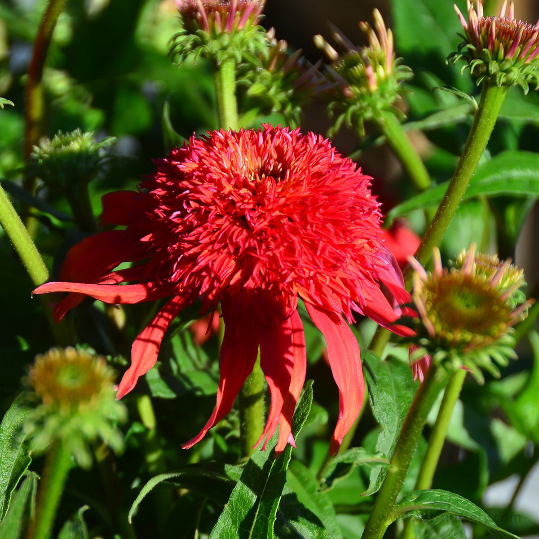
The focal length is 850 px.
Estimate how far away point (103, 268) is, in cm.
22.8
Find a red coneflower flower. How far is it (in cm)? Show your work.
Location: (248, 260)
Endpoints: (103, 220), (407, 301)
Apparent span = sqrt((407 - 103)^2 + (301 - 220)^2) = 315 px
Real span ≈ 8.1 cm
Distance from the camera = focal length * real span / apparent span = 850 * 8.1 / 315 = 21.9 cm
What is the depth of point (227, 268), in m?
0.211
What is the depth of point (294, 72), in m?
0.270
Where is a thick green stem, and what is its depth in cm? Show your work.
Location: (453, 187)
Endpoints: (377, 353), (503, 86)
Apparent span = sqrt((503 - 377)^2 + (353 - 86)^2) = 295 px
Real span ≈ 7.7 cm
Distance from the camera = focal length * real span / apparent span = 850 * 7.7 / 295 = 22.2 cm
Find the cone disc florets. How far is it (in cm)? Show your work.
Location: (467, 311)
Endpoints: (463, 252), (478, 380)
Apparent span = sqrt((478 - 463)^2 + (380 - 252)^2) = 129 px
Real span ≈ 2.8 cm
Distance from the camera = focal length * real span / apparent span = 850 * 2.8 / 129 = 18.4 cm
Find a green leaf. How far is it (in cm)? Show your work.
Location: (387, 405)
Endpoints: (375, 491), (390, 359)
Apparent span = sqrt((390 - 375)^2 + (491 - 359)^2) = 133 px
Real span ≈ 3.4 cm
Distance from the camera = focal length * real span / apparent span = 850 * 3.4 / 133 = 21.7 cm
